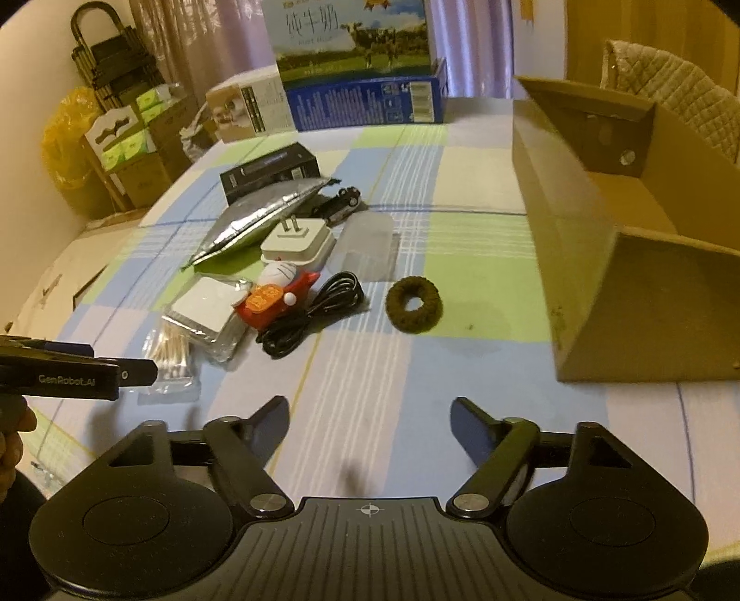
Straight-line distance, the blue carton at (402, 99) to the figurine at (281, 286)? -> Roughly 44.3 cm in a straight line.
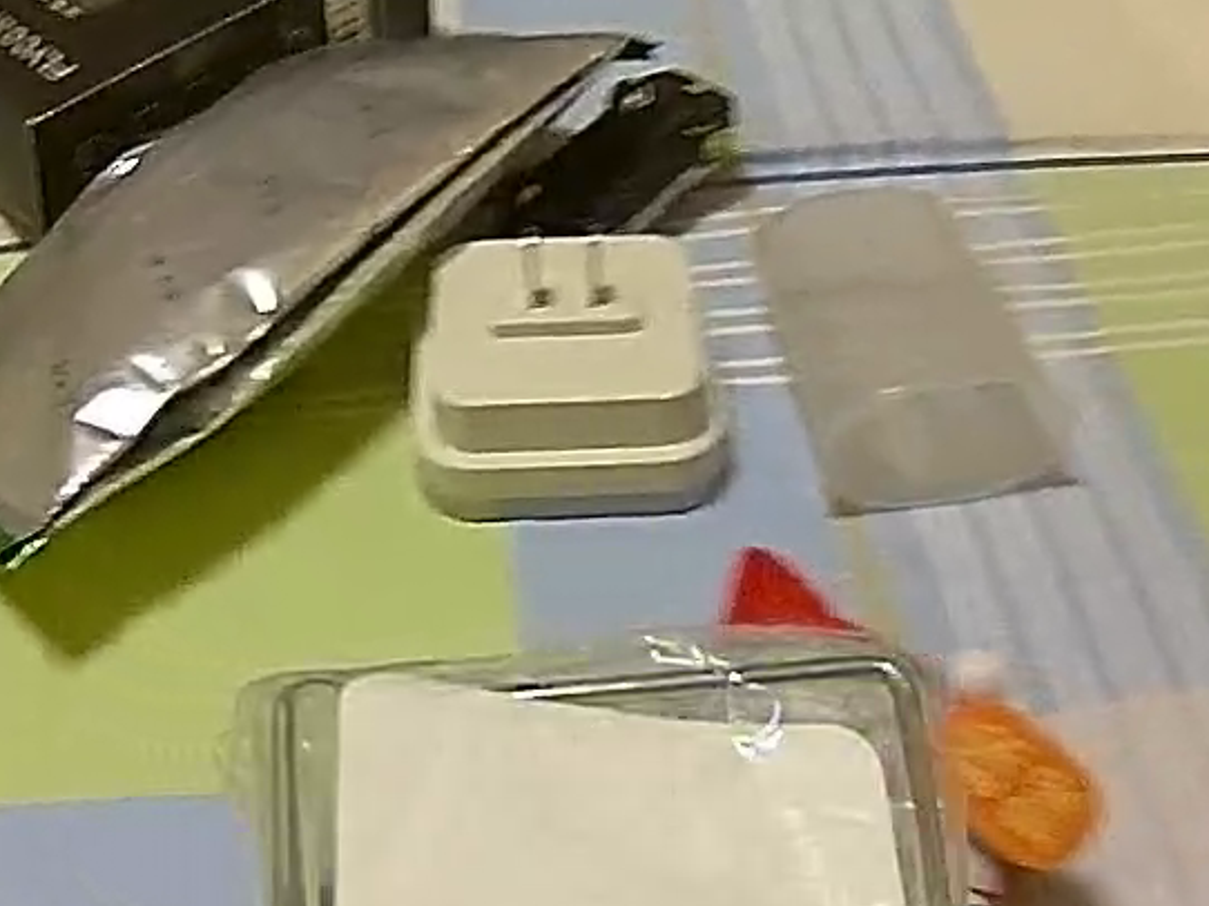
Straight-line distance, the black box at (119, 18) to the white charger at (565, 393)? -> Roughly 16.5 cm in a straight line.
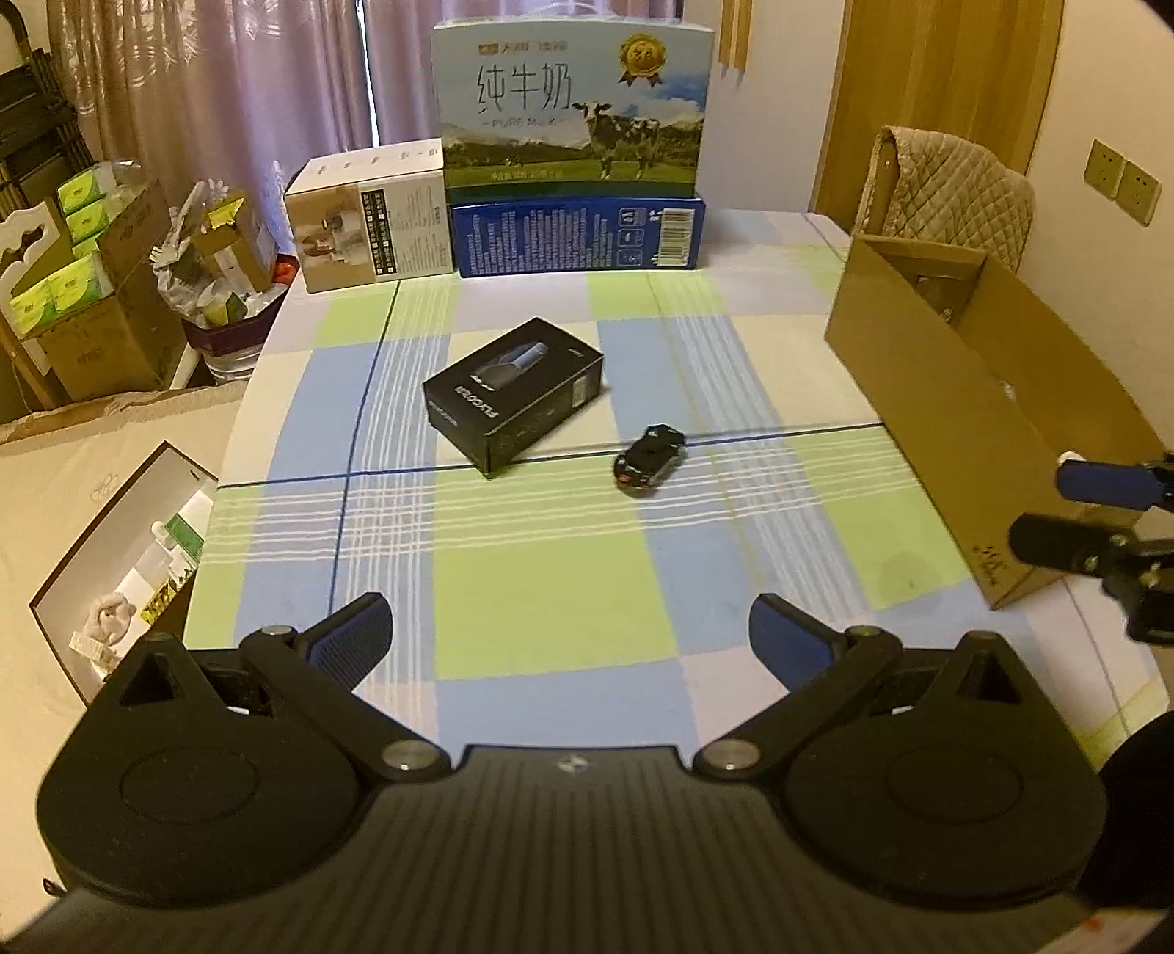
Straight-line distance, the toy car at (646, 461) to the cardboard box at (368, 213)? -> Roughly 40.6 cm in a straight line.
